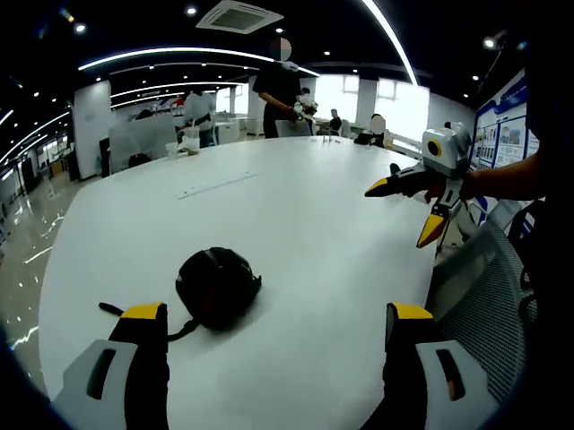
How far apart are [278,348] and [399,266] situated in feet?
0.845

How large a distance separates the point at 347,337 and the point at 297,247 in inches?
7.10

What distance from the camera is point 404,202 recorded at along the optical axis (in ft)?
1.810

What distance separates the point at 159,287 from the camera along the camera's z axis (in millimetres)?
233

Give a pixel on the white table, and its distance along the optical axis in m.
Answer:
[340,270], 0.293 m

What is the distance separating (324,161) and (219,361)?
89.2cm

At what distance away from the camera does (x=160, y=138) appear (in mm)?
920

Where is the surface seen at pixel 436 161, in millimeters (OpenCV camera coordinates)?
(230, -86, 205)

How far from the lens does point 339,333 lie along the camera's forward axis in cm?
19.8

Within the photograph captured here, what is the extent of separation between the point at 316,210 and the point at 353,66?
6323mm

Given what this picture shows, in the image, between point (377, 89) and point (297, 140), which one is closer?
point (297, 140)

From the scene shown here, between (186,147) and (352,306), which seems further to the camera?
(186,147)

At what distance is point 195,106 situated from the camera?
92.80 inches

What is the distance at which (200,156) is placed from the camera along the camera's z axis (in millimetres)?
887

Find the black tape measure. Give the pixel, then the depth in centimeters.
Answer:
(217, 287), 17.0 centimeters

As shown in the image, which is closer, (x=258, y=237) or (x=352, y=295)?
(x=352, y=295)

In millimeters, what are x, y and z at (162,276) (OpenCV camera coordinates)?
(-192, 92, 251)

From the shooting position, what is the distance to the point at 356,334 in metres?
0.195

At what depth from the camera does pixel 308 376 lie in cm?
15.2
